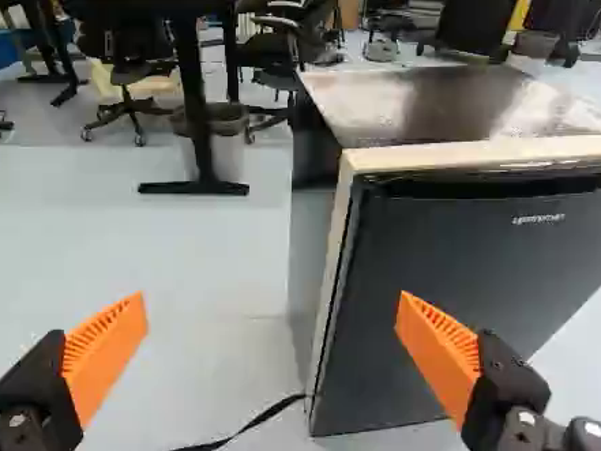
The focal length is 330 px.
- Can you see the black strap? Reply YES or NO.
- YES
